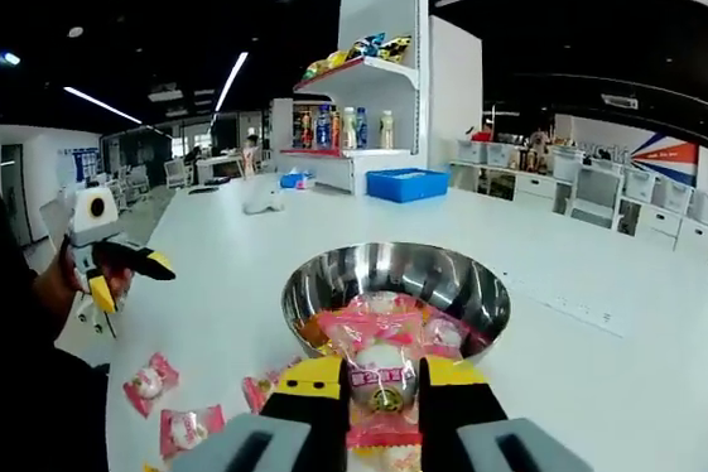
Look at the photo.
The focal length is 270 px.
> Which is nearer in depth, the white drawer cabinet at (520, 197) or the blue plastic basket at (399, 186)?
the blue plastic basket
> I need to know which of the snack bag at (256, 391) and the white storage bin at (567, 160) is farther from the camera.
the white storage bin
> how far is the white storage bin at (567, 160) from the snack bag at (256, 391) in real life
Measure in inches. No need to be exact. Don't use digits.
ninety-one inches
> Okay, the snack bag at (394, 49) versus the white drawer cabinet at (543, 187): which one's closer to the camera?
the snack bag
